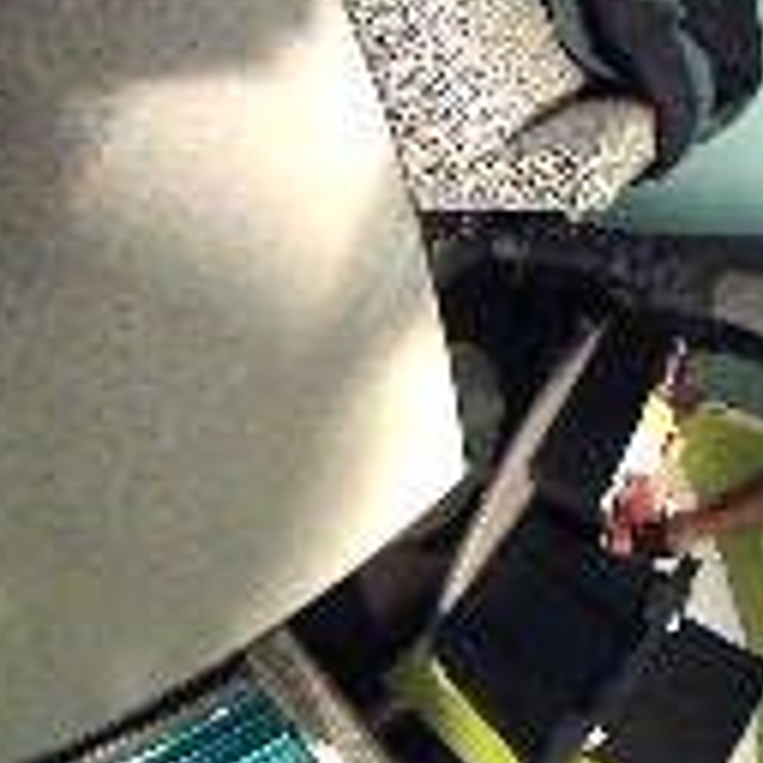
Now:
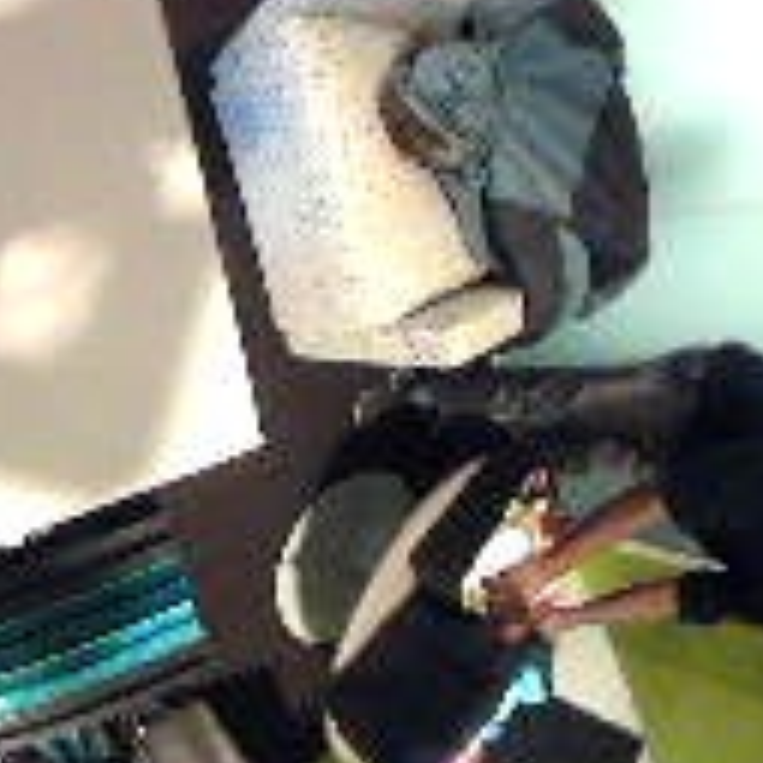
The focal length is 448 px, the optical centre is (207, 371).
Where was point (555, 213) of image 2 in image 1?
[667, 7]
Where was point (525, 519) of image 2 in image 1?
[657, 402]
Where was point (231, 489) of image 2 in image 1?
hidden
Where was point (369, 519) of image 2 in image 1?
hidden
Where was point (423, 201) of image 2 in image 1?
out of view
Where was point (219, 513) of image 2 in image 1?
hidden
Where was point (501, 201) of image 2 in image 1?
out of view
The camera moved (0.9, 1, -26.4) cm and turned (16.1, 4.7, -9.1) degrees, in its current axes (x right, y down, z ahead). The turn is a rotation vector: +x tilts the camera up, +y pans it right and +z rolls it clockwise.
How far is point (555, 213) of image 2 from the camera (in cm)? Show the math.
Match in image 1: (667, 7)
Lens distortion: too large to triangulate
Estimated depth: about 79.5 cm
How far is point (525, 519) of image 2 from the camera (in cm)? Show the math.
Match in image 1: (657, 402)
Lens distortion: too large to triangulate
Estimated depth: about 84.9 cm
